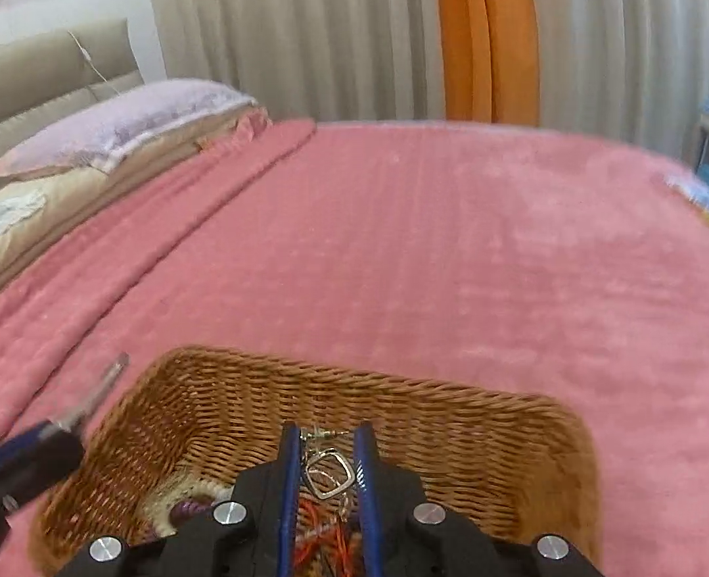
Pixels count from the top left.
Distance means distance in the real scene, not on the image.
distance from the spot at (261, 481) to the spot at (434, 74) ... 1.80 m.
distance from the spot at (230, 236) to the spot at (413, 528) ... 0.54 m.
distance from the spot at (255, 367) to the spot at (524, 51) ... 1.76 m.
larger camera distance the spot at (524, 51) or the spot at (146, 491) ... The spot at (524, 51).
